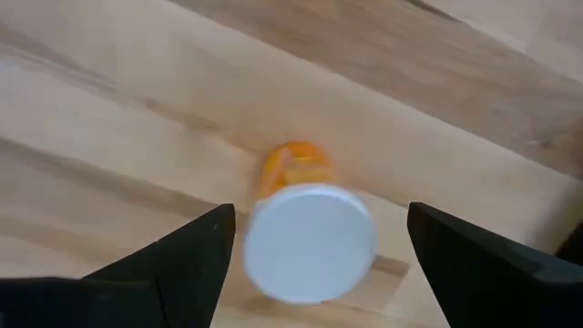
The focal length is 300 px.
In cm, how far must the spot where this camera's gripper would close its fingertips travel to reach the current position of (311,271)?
2.0

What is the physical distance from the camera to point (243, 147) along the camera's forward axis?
15.2 cm

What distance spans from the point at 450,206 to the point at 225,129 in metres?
0.137

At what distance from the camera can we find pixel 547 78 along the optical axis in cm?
14.9

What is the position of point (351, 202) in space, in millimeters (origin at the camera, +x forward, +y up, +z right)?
(97, -12, 17)

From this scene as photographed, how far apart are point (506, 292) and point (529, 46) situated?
135mm

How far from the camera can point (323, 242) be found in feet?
0.331

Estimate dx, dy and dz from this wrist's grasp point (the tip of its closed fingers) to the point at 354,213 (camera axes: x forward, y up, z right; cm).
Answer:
(-1.1, 0.2, 0.8)

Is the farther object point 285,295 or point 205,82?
point 205,82

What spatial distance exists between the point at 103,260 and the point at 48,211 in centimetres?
4.0

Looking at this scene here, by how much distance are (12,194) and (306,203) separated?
0.539 feet

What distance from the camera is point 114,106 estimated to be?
14.0cm

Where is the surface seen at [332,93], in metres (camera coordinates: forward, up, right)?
(0.145, 0.035, 0.017)

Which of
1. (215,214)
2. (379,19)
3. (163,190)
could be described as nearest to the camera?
(215,214)

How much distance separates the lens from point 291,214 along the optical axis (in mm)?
97

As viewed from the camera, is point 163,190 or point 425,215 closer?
point 425,215

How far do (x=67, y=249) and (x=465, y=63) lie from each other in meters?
0.238

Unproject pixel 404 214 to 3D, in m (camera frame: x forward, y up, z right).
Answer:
(0.175, -0.029, 0.064)

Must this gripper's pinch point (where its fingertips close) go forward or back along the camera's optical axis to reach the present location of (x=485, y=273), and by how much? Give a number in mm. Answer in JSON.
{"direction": "back", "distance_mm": 41}

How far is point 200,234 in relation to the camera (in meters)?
0.077

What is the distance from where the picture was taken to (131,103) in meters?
0.140

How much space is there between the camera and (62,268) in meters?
0.173

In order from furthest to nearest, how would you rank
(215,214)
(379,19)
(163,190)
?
(163,190)
(379,19)
(215,214)

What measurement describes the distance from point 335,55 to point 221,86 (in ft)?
0.183

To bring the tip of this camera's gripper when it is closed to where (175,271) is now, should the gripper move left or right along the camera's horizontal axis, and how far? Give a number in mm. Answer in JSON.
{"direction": "left", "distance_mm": 37}

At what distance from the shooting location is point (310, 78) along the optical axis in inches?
5.57

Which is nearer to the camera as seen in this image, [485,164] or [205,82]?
[205,82]
